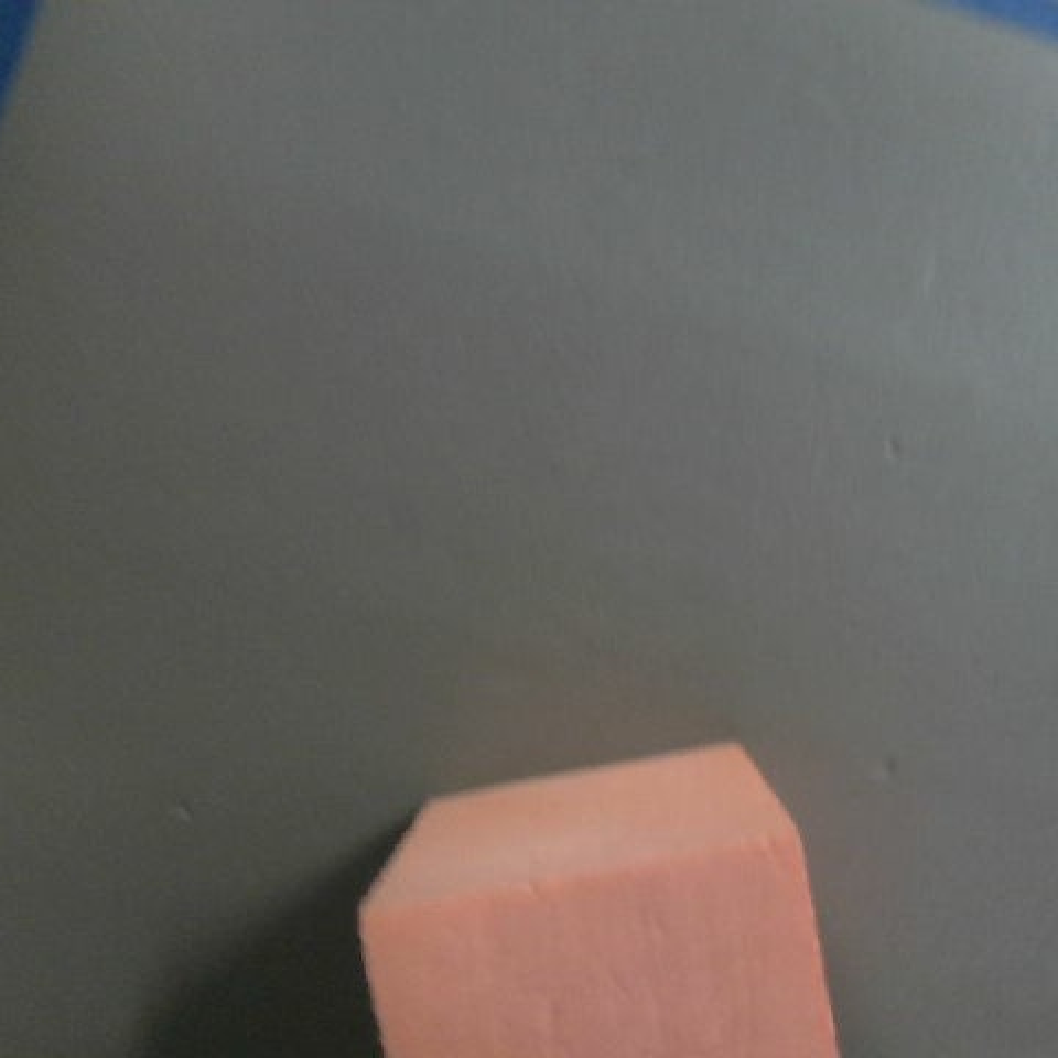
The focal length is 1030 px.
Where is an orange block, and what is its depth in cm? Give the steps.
Location: (591, 915)
Endpoints: (367, 972), (812, 895)
Apparent span = sqrt((812 - 367)**2 + (972 - 895)**2) = 452 px
Physical span ~ 6.2 cm
Depth = focal length * physical span / apparent span = 1030 * 6.2 / 452 = 14.1 cm
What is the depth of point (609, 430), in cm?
20.3
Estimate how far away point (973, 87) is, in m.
0.210
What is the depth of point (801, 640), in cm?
20.5
